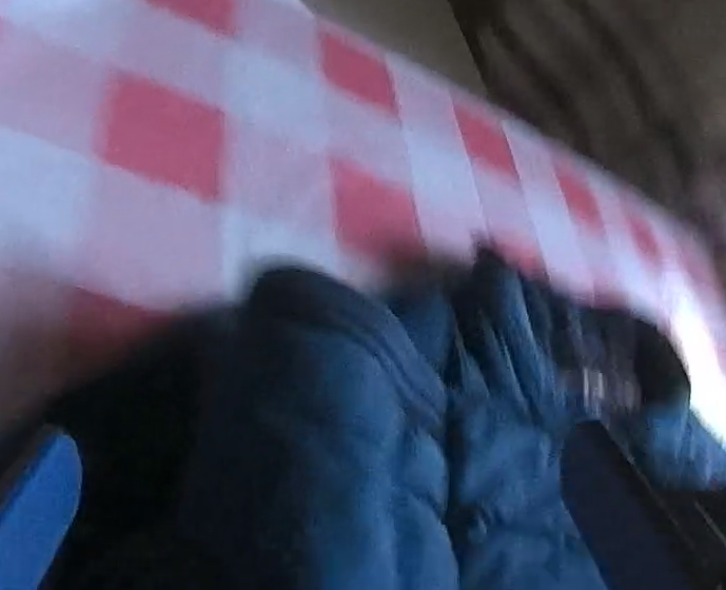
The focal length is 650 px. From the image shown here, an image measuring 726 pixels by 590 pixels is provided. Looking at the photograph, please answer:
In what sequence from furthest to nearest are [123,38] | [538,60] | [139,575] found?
[538,60] > [123,38] > [139,575]

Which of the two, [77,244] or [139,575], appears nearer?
[139,575]

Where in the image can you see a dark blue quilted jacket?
[375, 565]

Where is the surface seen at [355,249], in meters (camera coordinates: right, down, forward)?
(-0.003, -0.022, 0.309)

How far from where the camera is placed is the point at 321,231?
0.30 meters

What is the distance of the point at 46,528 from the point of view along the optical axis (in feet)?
0.31

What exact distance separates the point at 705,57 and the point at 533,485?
76.2cm

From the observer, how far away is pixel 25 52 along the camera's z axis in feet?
0.76

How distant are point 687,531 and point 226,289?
0.653 ft

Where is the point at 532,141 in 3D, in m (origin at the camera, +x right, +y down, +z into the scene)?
(0.141, -0.125, 0.514)

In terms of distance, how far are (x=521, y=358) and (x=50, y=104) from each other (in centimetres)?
23.6

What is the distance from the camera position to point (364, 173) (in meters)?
0.34

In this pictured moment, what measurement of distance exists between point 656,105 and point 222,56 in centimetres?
71.5

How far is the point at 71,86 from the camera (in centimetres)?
24.2

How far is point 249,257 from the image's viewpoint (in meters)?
0.26

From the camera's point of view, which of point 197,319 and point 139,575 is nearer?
point 139,575

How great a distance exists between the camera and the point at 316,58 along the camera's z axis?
1.204 ft

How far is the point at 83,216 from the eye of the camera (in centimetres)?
22.1
